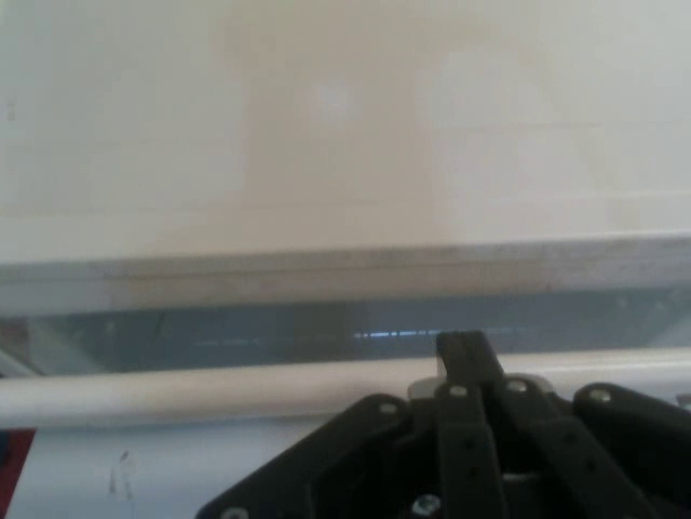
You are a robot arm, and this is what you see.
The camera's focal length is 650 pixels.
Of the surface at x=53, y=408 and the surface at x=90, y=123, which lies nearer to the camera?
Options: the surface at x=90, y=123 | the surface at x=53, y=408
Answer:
the surface at x=53, y=408
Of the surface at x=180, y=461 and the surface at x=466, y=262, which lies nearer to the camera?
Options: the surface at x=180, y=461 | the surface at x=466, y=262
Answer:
the surface at x=466, y=262
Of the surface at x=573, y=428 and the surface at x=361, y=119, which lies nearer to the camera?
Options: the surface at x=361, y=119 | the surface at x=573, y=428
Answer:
the surface at x=573, y=428
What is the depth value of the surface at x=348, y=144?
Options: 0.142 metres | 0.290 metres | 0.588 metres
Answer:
0.290 metres
